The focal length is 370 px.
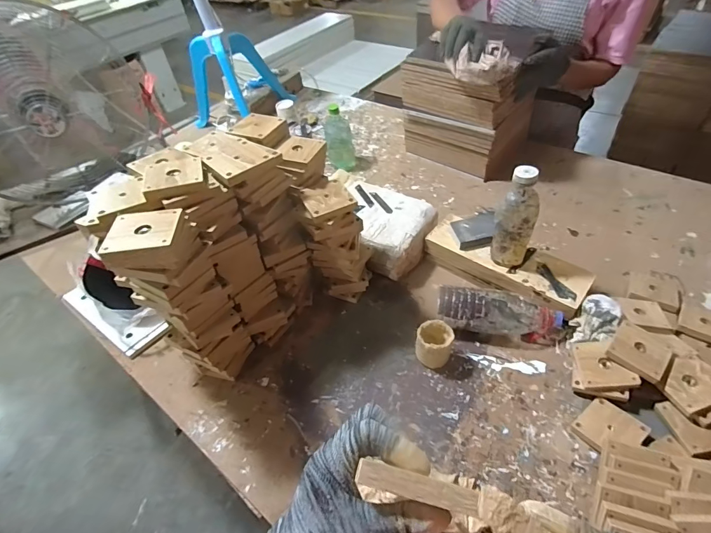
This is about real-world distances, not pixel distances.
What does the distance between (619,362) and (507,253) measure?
0.869ft

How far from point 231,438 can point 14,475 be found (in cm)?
141.1

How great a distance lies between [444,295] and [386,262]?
0.155 metres

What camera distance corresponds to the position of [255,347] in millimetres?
751

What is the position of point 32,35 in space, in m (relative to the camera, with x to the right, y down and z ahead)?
(-0.936, -0.671, 1.078)

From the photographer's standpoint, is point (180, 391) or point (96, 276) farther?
point (96, 276)

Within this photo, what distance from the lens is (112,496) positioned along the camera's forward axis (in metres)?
1.328

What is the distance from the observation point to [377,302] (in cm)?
84.5

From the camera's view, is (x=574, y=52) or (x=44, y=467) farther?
(x=44, y=467)

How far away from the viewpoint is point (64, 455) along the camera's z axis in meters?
1.460

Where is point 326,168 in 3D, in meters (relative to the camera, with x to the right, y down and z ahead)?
(-0.092, -0.315, 1.199)

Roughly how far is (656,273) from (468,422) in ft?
1.860

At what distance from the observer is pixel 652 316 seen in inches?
28.11

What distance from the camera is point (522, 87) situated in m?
0.967

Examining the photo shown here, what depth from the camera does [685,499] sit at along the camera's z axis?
0.494m

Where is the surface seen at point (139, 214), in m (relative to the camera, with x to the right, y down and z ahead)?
(-0.286, -0.069, 0.494)

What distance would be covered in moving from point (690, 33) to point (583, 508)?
1.821 m

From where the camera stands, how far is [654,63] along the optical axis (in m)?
1.544

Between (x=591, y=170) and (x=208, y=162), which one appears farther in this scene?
(x=591, y=170)

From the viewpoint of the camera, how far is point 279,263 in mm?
718

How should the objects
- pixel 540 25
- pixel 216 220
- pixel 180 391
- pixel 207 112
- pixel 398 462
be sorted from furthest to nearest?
pixel 207 112 → pixel 540 25 → pixel 180 391 → pixel 216 220 → pixel 398 462

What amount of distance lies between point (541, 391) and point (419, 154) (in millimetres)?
785

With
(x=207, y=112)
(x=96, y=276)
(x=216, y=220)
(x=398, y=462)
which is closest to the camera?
(x=398, y=462)
